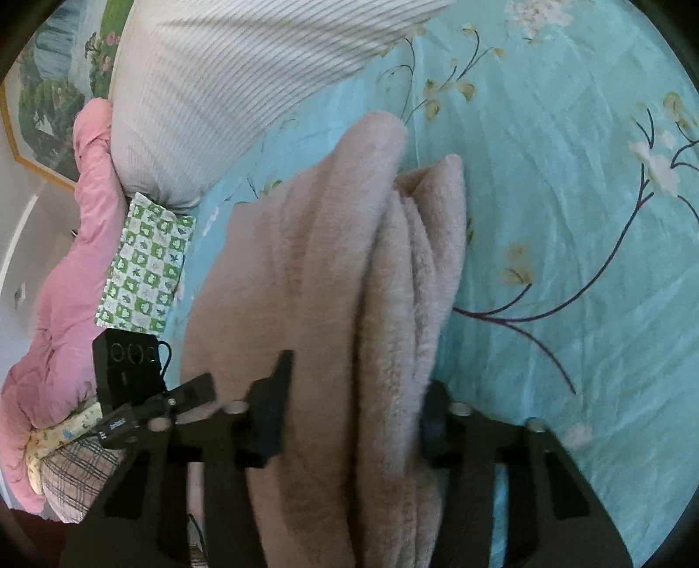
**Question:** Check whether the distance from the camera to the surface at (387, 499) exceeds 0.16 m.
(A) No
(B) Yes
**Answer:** A

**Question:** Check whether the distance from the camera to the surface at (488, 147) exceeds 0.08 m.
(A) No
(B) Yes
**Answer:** B

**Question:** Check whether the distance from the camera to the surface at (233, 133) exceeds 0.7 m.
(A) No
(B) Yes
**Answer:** A

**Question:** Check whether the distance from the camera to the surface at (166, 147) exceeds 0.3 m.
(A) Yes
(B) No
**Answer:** A

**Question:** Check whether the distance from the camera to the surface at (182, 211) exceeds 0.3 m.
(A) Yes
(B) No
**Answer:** A

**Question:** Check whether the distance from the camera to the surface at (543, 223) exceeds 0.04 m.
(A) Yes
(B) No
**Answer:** A

